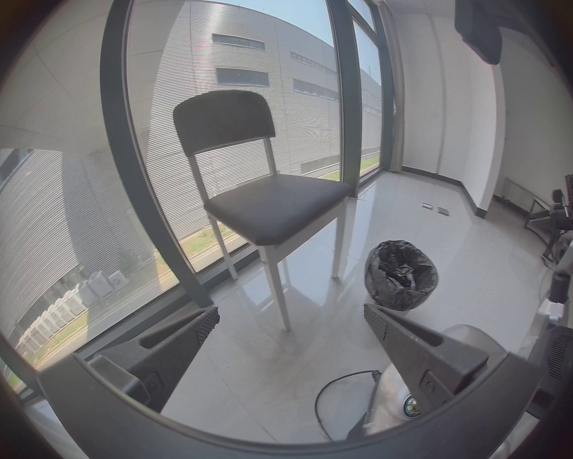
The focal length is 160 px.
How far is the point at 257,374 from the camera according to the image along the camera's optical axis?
394 mm

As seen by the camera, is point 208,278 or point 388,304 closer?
point 388,304

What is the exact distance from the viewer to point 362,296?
0.61 metres

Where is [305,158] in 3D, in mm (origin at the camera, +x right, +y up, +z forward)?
(128, 489, 1035)

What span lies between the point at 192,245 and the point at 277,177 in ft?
1.60

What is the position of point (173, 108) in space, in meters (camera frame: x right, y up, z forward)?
(-0.417, 0.447, 0.414)

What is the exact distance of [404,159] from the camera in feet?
7.20

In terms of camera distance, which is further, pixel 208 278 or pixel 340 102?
pixel 340 102

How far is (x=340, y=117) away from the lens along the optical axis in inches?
45.88

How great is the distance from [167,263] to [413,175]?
319.7cm

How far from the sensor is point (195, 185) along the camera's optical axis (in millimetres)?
587

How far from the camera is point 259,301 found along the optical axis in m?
0.64

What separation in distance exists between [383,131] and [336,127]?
1581 millimetres

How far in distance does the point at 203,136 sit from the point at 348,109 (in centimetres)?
124.3

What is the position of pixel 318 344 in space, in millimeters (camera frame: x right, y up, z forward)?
(112, -398, 472)

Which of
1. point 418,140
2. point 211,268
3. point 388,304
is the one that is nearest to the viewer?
point 388,304

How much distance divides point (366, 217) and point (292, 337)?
1.01 metres

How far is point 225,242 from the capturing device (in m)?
0.80

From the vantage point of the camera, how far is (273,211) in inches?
14.10

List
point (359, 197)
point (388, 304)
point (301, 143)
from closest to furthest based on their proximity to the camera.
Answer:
1. point (388, 304)
2. point (301, 143)
3. point (359, 197)

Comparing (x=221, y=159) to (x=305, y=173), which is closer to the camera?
(x=221, y=159)

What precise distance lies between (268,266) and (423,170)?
310.3cm

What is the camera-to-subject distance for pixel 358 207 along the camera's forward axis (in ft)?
4.22
